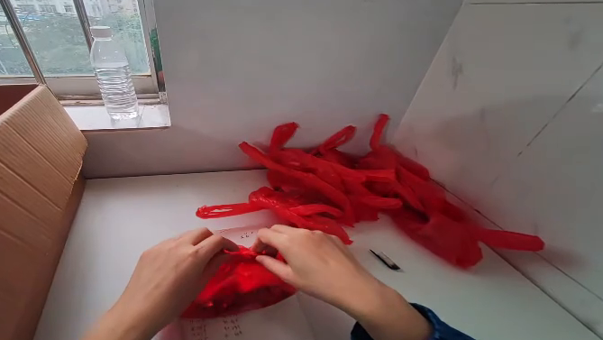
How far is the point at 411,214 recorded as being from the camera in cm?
58.4

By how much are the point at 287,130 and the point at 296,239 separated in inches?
14.55

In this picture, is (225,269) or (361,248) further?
(361,248)

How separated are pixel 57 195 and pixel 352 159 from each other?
0.596m

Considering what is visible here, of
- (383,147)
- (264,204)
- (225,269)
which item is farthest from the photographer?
(383,147)

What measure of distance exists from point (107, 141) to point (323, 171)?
0.452 m

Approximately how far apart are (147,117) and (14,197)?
371 millimetres

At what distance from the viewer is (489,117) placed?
0.546 metres

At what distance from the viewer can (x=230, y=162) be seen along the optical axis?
646mm

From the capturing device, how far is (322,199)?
1.927 feet

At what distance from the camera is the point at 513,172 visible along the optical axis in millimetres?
538

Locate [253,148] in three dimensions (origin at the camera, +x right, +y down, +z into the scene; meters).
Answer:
(-0.096, -0.056, 0.567)

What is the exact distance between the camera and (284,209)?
1.558 ft

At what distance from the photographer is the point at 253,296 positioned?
0.385 m

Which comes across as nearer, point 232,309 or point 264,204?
point 232,309

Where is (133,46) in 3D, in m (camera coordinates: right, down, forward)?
(-0.395, -0.391, 0.572)

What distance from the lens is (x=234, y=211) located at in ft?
1.623

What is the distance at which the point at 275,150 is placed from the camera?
2.007ft

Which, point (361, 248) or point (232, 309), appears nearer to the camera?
point (232, 309)

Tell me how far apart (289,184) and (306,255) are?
0.971 ft

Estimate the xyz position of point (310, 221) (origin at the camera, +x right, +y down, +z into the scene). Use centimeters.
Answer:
(1.0, 10.3, 47.0)

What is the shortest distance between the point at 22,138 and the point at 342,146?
0.622m

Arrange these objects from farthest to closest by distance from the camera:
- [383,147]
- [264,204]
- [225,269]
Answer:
1. [383,147]
2. [264,204]
3. [225,269]
